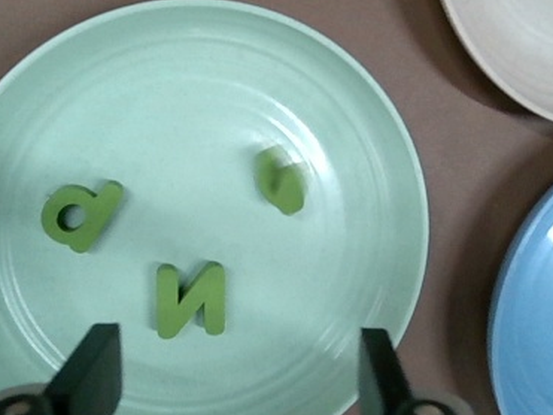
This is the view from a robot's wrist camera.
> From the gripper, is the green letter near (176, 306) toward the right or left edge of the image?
left
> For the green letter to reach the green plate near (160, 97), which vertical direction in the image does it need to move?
up
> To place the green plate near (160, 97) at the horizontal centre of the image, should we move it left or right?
right
